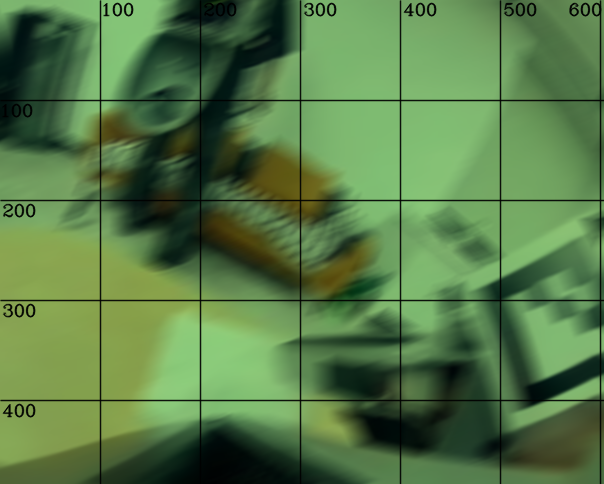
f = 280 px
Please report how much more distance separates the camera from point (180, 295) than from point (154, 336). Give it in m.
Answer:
I'd say 0.111 meters.
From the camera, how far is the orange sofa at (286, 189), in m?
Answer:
Somewhere near 1.780 meters.
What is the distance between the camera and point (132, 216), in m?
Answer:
It's about 1.268 meters away.
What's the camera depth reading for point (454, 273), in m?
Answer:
Somewhere near 1.804 meters.
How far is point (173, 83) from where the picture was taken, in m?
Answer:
0.918 meters or so.
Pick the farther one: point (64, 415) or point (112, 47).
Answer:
Probably point (112, 47).
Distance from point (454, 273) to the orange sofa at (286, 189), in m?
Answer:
Straight line: 1.187 meters.
